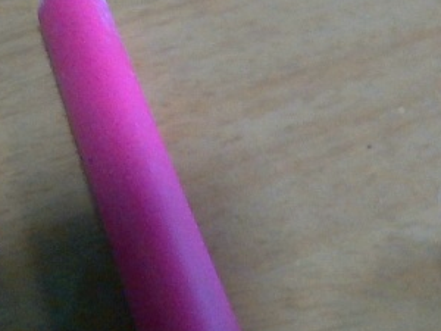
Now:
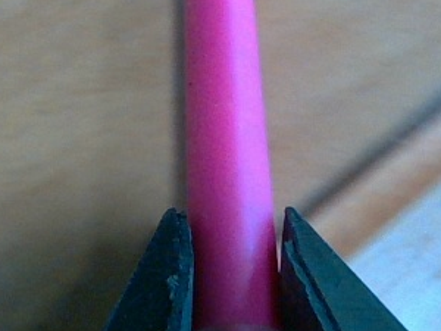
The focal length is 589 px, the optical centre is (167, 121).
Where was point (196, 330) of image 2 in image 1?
on the gripper
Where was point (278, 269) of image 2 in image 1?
on the gripper
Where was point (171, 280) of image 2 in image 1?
on the gripper
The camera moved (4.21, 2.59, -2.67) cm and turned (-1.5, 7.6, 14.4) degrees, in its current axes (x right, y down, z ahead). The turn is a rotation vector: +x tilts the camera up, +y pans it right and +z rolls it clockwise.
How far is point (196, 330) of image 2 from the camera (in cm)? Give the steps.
Same point in image 1: it moves with the camera, so can't triangulate
Estimated depth ≈ 8.9 cm
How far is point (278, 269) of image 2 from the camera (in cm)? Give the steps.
Same point in image 1: it moves with the camera, so can't triangulate
Estimated depth ≈ 9.3 cm
